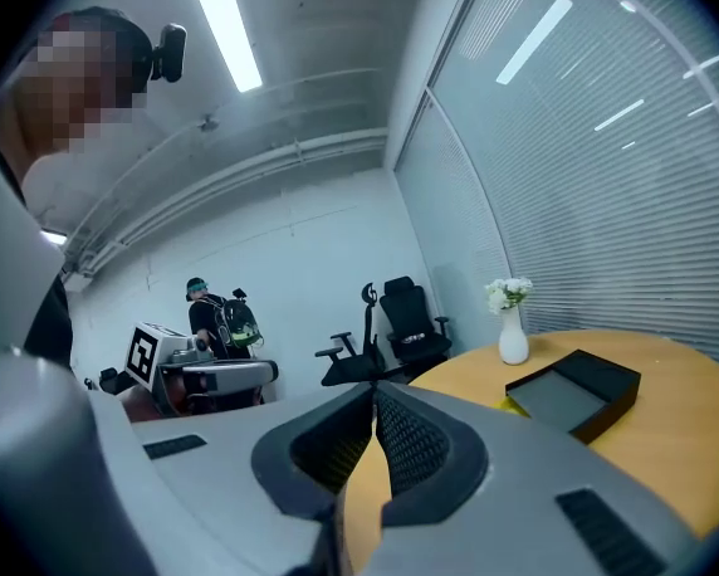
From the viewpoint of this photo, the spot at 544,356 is 46.1 centimetres away.
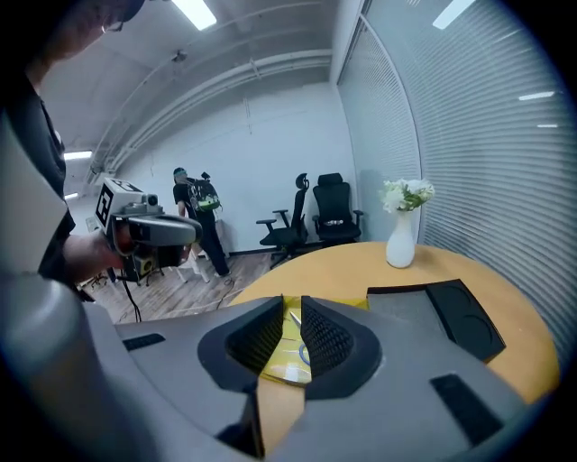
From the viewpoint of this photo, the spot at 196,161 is 200.7 centimetres away.
